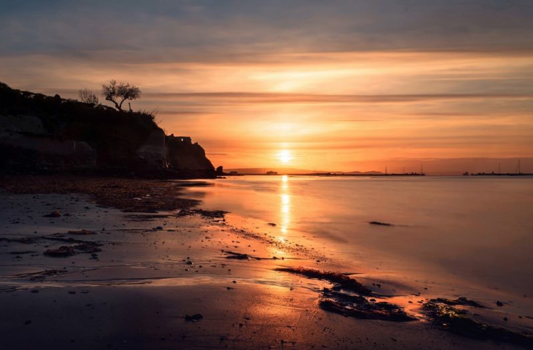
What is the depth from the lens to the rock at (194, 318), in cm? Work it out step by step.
Edge pixels: (184, 319), (203, 316)
Physical size parallel to the image plane ≈ 20.4 cm
Apparent size = sqrt((203 - 184)^2 + (319 - 316)^2) = 19 px
Focal length ≈ 390 px
Distance from the camera = focal length * physical size / apparent size = 390 * 20.4 / 19 = 418.7 cm
